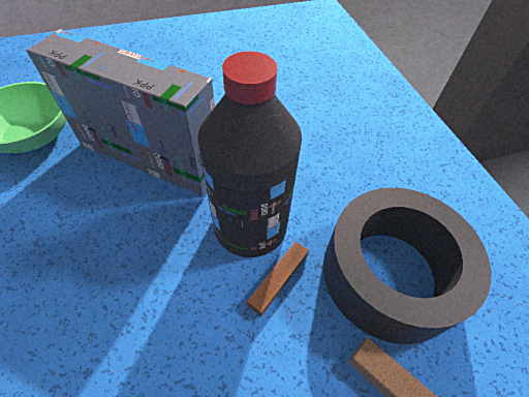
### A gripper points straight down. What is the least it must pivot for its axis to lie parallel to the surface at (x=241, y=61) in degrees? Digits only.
90

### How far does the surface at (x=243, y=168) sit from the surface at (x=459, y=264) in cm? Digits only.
18.1

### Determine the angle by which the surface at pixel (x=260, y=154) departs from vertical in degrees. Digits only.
33

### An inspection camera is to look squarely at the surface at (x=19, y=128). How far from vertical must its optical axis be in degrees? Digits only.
0

